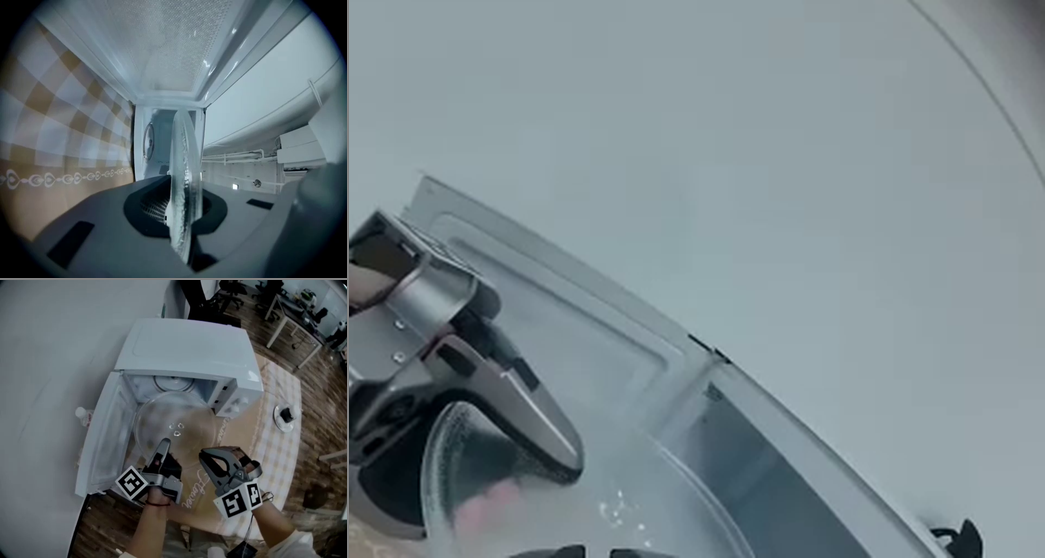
For the point at (452,356) and the point at (793,184), which is farther from the camera?

the point at (793,184)

So how far away from us is the point at (492,132) in this picture?

587 millimeters

What's the depth to the point at (481,108)?

582 millimeters

